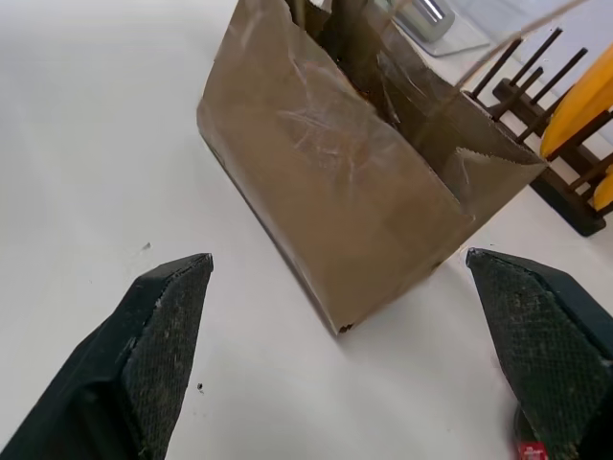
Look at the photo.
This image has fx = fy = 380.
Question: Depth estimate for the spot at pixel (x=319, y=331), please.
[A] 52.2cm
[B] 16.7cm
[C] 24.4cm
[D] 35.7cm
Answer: C

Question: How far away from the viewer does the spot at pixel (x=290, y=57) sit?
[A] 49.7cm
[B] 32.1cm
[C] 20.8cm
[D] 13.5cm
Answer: C

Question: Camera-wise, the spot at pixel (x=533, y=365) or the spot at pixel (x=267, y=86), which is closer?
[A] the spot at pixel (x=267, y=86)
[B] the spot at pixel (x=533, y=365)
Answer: B

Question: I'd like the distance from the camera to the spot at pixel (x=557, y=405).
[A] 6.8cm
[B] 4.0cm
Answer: A

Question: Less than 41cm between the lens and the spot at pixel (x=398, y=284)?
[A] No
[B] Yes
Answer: B

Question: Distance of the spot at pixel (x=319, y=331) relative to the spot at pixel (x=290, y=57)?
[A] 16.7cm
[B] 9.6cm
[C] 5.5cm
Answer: A

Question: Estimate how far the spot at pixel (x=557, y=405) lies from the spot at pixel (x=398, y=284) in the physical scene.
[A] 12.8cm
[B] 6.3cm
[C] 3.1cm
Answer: A

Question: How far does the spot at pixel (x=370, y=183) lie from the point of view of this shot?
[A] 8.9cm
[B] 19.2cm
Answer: B

